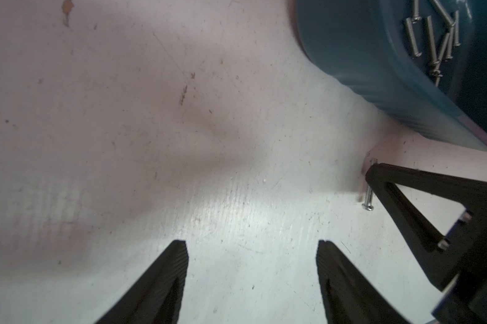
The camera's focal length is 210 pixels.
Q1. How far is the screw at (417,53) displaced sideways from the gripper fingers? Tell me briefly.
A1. About 5.9 inches right.

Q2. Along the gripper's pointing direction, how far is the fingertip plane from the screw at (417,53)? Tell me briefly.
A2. 5.3 inches ahead.

